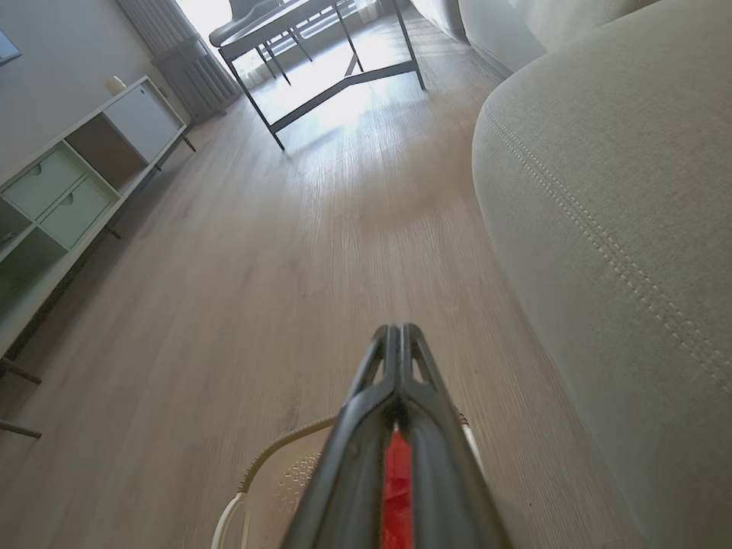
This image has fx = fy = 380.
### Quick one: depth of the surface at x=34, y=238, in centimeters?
approximately 158.8 centimeters

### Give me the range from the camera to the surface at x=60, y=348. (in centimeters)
approximately 146.6 centimeters

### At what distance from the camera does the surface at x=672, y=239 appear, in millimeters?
approximately 204 millimeters

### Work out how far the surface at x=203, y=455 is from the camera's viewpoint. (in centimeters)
approximately 75.3 centimeters

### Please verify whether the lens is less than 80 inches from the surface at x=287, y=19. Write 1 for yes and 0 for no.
1

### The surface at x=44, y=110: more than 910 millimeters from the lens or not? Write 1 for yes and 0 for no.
1

